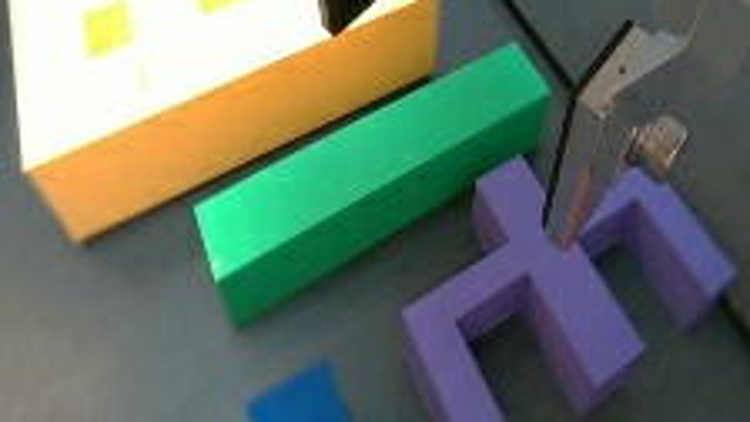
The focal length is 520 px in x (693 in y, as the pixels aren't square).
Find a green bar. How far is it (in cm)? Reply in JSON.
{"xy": [276, 232], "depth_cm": 25.6}
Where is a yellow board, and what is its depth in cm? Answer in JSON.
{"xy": [169, 35], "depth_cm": 29.3}
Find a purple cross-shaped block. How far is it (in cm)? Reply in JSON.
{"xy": [580, 329], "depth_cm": 24.5}
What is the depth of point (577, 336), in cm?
24.4
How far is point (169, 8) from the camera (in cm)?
30.3
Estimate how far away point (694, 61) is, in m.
0.099
